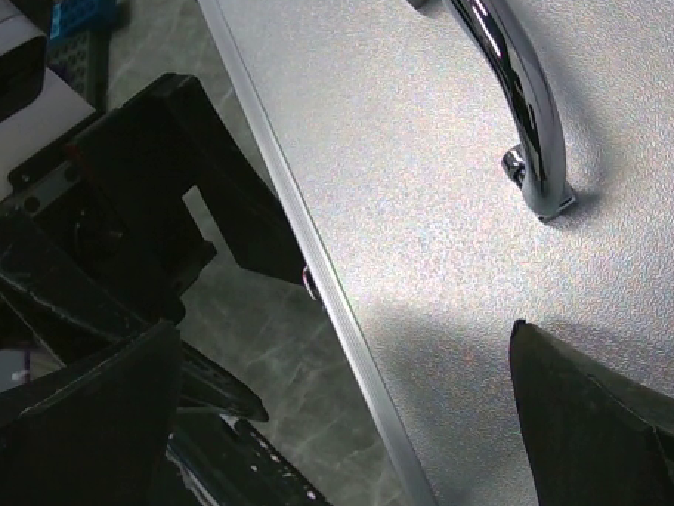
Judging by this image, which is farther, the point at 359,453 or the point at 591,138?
the point at 359,453

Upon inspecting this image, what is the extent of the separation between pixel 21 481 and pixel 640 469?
0.086 meters

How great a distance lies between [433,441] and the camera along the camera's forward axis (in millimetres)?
163

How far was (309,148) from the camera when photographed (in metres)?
0.200

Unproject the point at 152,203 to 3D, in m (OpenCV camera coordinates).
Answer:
(-0.082, -0.022, 0.264)

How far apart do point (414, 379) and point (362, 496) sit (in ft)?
0.726

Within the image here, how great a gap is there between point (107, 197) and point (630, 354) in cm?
20.5

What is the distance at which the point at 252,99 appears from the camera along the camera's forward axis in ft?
0.715

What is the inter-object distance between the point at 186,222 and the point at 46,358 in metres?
0.370

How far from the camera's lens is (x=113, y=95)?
0.559 meters

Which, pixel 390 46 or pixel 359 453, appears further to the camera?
pixel 359 453

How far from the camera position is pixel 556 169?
0.441ft

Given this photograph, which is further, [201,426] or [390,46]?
[201,426]

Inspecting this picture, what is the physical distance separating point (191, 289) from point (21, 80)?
27.1 cm

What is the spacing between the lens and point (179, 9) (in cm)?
51.2

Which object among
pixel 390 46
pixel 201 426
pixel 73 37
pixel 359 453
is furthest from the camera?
pixel 73 37

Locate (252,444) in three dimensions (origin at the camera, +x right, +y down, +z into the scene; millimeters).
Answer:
(-60, 137, 415)

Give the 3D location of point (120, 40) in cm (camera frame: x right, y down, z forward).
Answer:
(-20.4, -20.0, 56.0)

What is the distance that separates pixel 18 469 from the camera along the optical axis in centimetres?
8.2

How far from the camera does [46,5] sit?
0.695ft

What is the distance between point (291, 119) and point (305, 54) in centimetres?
2.3

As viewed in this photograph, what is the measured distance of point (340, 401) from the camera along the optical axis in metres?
0.375

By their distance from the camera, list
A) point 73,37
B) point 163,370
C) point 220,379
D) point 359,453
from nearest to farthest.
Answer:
point 163,370
point 220,379
point 359,453
point 73,37
